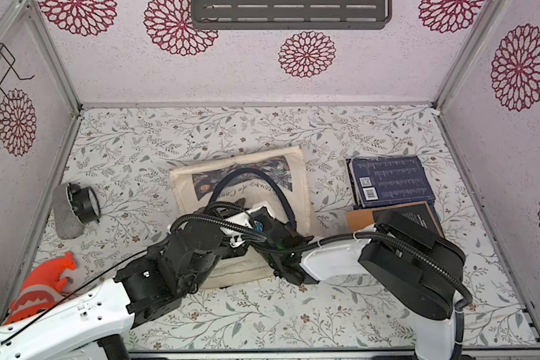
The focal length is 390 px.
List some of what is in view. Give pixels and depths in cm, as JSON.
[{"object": "blue book held upright", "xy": [373, 179], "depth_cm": 99.6}, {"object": "red toy figure", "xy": [44, 286], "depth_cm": 79.9}]
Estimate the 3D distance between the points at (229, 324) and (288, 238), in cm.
24.7
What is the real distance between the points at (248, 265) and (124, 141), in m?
0.532
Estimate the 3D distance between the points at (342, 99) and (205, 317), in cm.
80.1
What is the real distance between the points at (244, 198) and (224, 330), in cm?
30.3
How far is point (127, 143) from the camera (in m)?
1.146
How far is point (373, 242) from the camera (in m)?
0.547
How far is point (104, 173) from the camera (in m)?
1.072
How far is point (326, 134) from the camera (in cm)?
116.7
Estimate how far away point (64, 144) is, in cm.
120.2
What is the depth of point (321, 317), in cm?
83.2
